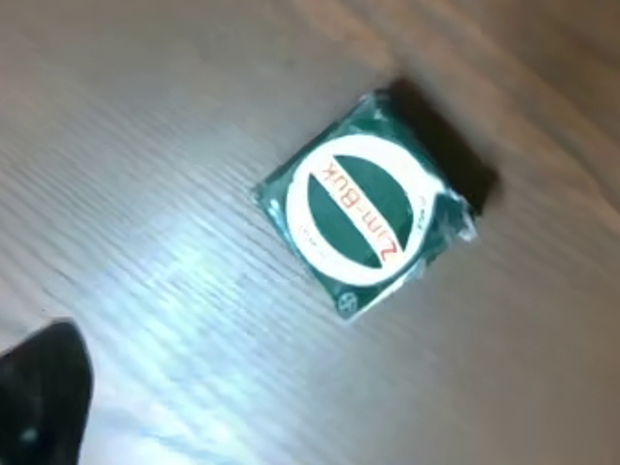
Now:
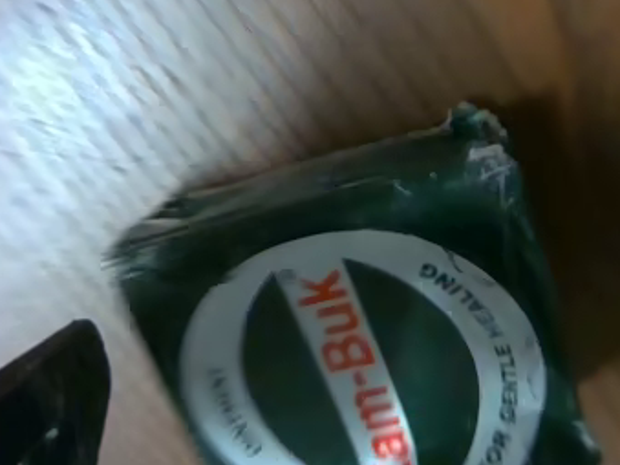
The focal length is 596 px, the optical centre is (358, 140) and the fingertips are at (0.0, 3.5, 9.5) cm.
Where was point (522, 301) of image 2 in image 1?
[402, 145]
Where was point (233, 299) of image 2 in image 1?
[299, 190]
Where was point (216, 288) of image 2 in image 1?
[290, 186]
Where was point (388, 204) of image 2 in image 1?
[340, 127]
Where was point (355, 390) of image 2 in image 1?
[360, 215]
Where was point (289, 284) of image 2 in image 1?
[317, 174]
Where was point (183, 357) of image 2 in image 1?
[288, 224]
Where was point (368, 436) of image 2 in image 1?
[373, 233]
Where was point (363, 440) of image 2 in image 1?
[372, 236]
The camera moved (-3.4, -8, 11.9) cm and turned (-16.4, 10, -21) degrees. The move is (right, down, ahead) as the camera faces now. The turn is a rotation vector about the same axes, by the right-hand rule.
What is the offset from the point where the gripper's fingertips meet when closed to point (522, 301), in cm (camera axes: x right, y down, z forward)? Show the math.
In image 1: (402, 145)
Lens distortion: small
Without the rotation = (402, 145) rotated by (16.4, -10, 21) degrees = (326, -30)
Parallax in y = -30 − 301 = -331 px
Pixels from centre = -30 − 140 = -170 px
Depth = (focal length × move down − pixels from centre × move ahead) ÷ parallax = (596 × (-8) − (-170) × 11.9) ÷ (-331) = (-4768 − (-2023)) ÷ (-331) = -2745 ÷ (-331) = 8.3 cm
Right of the camera = (x − centre x) × depth ÷ focal length = (522 − 358) × 8.3 ÷ 596 = 2.3 cm
Down from the camera = (y − centre y) × depth ÷ focal length = (301 − 140) × 8.3 ÷ 596 = 2.2 cm
Offset = (right, down, depth) − fingertips = (2.3, 2.2, 8.3) − (0.0, 3.5, 9.5) = (2.3, -1.3, -1.2) cm
Between the fingers? maybe
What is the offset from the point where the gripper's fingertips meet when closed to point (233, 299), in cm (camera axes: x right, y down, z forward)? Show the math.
In image 1: (299, 190)
Lens distortion: small
Without the rotation = (299, 190) rotated by (16.4, -10, 21) degrees = (207, -26)
Parallax in y = -26 − 299 = -325 px
Pixels from centre = -26 − 140 = -166 px
Depth = (focal length × move down − pixels from centre × move ahead) ÷ parallax = (596 × (-8) − (-166) × 11.9) ÷ (-325) = (-4768 − (-1975.4)) ÷ (-325) = -2792.6 ÷ (-325) = 8.6 cm
Right of the camera = (x − centre x) × depth ÷ focal length = (233 − 358) × 8.6 ÷ 596 = -1.8 cm
Down from the camera = (y − centre y) × depth ÷ focal length = (299 − 140) × 8.6 ÷ 596 = 2.3 cm
Offset = (right, down, depth) − fingertips = (-1.8, 2.3, 8.6) − (0.0, 3.5, 9.5) = (-1.8, -1.2, -0.9) cm
Between the fingers? maybe
